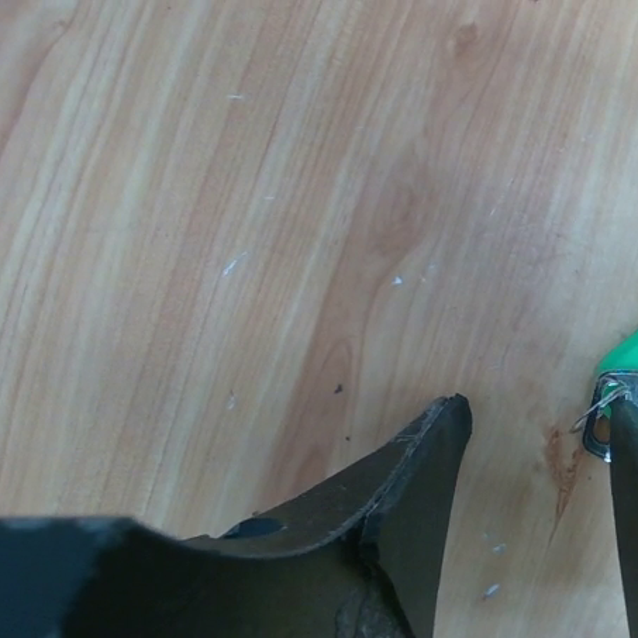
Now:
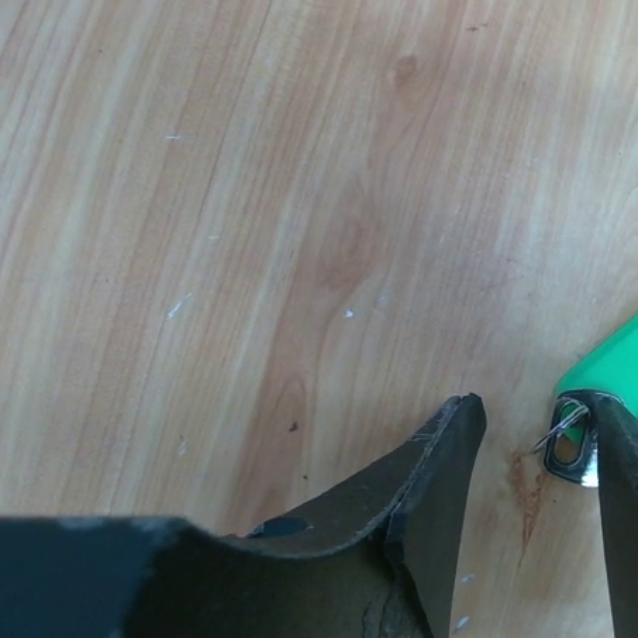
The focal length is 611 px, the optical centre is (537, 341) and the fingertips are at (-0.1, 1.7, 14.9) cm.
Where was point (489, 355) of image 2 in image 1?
[533, 329]
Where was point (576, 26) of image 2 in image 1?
out of view
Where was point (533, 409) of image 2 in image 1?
[574, 386]
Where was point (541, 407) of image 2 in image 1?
[582, 385]
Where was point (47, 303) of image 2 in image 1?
[110, 254]
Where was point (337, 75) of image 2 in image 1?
[397, 41]
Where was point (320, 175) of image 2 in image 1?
[376, 141]
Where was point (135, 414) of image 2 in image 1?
[189, 367]
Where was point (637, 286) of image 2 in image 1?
out of view
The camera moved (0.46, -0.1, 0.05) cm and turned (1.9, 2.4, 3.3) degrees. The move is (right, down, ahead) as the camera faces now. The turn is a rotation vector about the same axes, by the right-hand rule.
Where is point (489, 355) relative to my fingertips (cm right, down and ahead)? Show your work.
In image 1: (533, 329)
Lens distortion: small
With the camera's turn undone = (533, 329) rotated by (-1.9, -2.4, -3.3) degrees = (507, 350)
Shift in x = 507 − 489 = 18 px
Pixels from centre = 507 − 537 = -30 px
Depth = (focal length × move right − pixels from centre × move ahead) ÷ shift = (611 × 0.46 − (-30) × 0.05) ÷ 18 = (281.06 − (-1.5)) ÷ 18 = 282.56 ÷ 18 = 15.7 cm
Right of the camera = (x − centre x) × depth ÷ focal length = (489 − 537) × 15.7 ÷ 611 = -1.2 cm
Down from the camera = (y − centre y) × depth ÷ focal length = (355 − 341) × 15.7 ÷ 611 = 0.4 cm
From the fingertips = (right, down, depth) − fingertips = (-1.2, 0.4, 15.7) − (-0.1, 1.7, 14.9) = (-1.1, -1.3, 0.8) cm
Would the fingertips close on that exact spot? no
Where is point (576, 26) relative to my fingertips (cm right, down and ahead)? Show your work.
In image 1: out of view, so can't triangulate
Estimated depth ≈ 16.4 cm
Right of the camera = (x − centre x) × depth ÷ focal length = (576 − 537) × 16.4 ÷ 611 = 1.0 cm
Down from the camera = (y − centre y) × depth ÷ focal length = (26 − 341) × 16.4 ÷ 611 = -8.5 cm
From the fingertips = (right, down, depth) − fingertips = (1.0, -8.5, 16.4) − (-0.1, 1.7, 14.9) = (1.1, -10.2, 1.5) cm
Would the fingertips close on that exact spot? no
